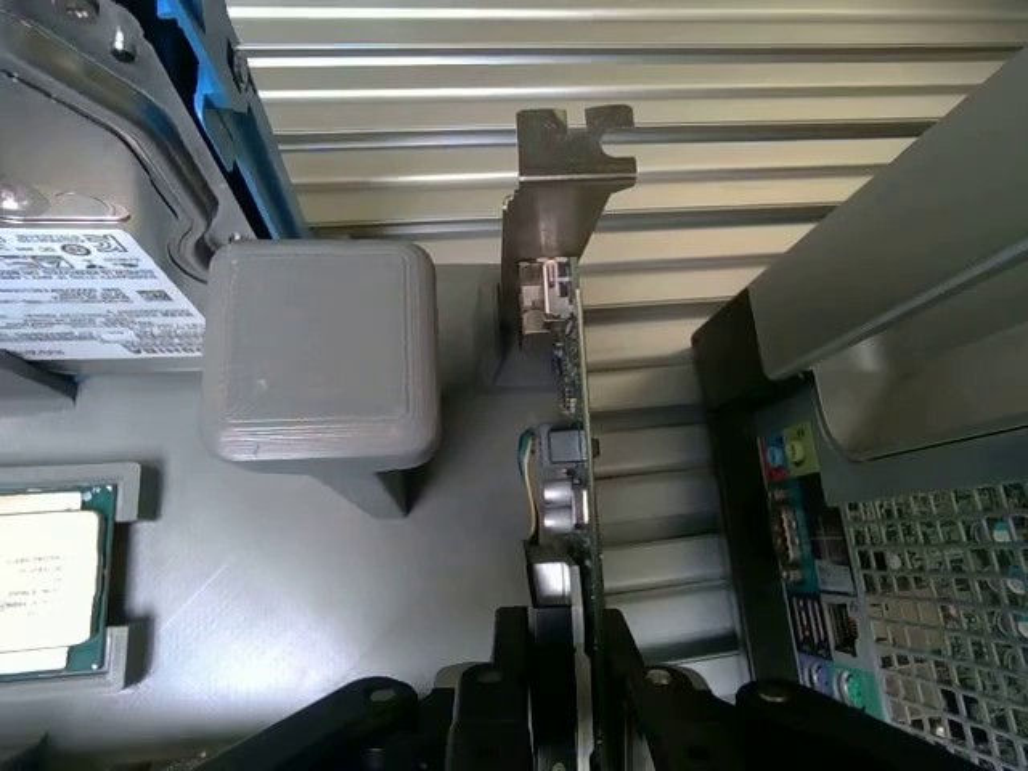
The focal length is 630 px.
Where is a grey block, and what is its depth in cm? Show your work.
Location: (322, 352)
Edge pixels: (202, 375), (438, 380)
Size in pixels = sqrt((438 - 202)^2 + (380 - 375)^2) = 236 px
Real size ≈ 2.8 cm
Depth = focal length * real size / size in pixels = 630 * 2.8 / 236 = 7.5 cm
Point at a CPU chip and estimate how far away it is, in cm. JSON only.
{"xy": [50, 579], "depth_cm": 17.7}
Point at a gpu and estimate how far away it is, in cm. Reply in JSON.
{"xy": [567, 481], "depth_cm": 14.4}
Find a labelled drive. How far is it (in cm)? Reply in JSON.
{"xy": [81, 288], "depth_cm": 14.0}
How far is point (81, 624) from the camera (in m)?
0.176
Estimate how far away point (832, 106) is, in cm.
28.2
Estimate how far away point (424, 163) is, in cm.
24.9
